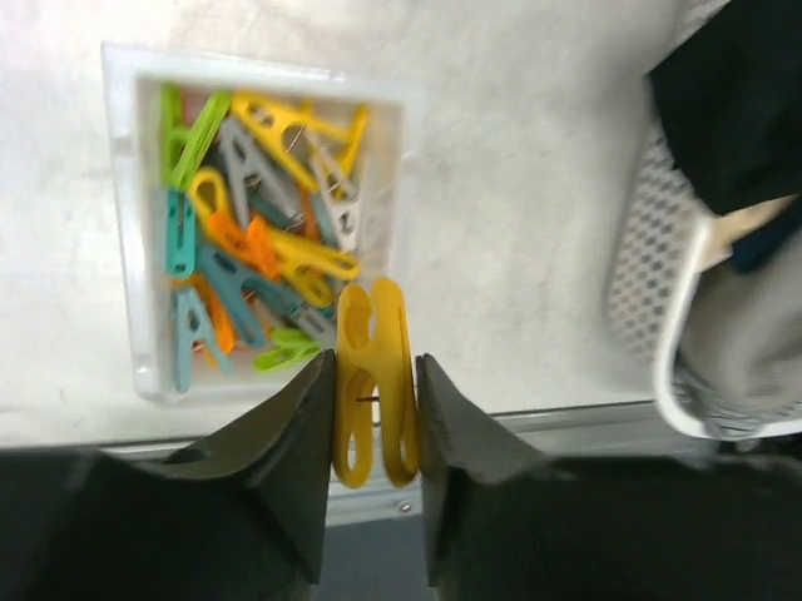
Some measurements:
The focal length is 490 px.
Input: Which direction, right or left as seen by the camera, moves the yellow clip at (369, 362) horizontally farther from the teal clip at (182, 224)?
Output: Right.
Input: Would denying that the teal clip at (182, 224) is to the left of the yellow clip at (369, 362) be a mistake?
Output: Yes.
